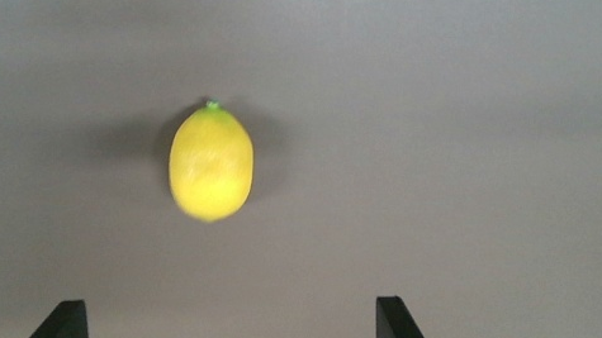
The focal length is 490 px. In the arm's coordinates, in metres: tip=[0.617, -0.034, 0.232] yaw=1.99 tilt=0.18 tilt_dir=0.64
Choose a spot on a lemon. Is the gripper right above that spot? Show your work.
Lemon: at (213, 150)
Where the gripper would land: (235, 134)
Error right in the image: about -0.015 m
Error up in the image: about -0.006 m
Image right, in the arm's axes = (cos(yaw), sin(yaw)) = (cos(1.99), sin(1.99)) = (-0.407, 0.913)
Image up, in the arm's axes = (-sin(yaw), cos(yaw)) = (-0.913, -0.407)
Move = error right * image right + error up * image up = -0.015 * (-0.407, 0.913) + (-0.006) * (-0.913, -0.407) = (0.012, -0.011) m
Target = tip + move = (0.617, -0.034) + (0.012, -0.011) = (0.629, -0.045) m
Distance to move = sqrt(0.012^2 + (-0.011)^2) = 0.016 m
Lined up (within 0.02 m)? 0.016 < 0.02, so yes
